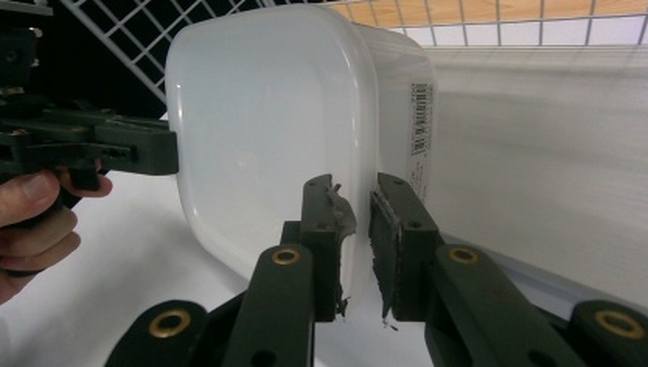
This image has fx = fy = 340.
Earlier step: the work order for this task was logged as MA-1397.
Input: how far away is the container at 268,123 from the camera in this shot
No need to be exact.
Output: 14cm
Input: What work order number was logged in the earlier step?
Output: MA-1397
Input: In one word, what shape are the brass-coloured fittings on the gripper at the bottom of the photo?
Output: Round
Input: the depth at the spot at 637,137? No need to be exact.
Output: 16cm
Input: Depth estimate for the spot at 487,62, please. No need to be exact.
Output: 24cm
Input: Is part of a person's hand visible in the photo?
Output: Yes, part of a hand is visible.
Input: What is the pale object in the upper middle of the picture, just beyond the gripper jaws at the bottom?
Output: It is a white, somewhat translucent plastic container.
